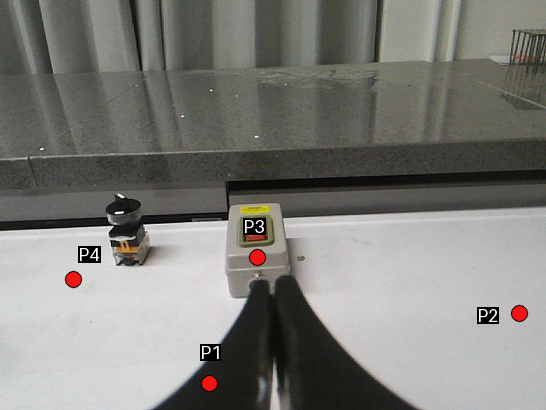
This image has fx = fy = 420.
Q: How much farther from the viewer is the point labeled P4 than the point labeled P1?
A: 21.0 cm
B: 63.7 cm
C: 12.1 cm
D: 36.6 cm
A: D
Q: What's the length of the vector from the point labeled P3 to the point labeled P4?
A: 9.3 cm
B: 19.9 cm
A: B
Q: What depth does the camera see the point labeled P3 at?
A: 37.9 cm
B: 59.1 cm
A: A
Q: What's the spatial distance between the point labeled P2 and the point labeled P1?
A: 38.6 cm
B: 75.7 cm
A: A
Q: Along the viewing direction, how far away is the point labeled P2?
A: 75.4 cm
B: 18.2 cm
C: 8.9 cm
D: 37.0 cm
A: D
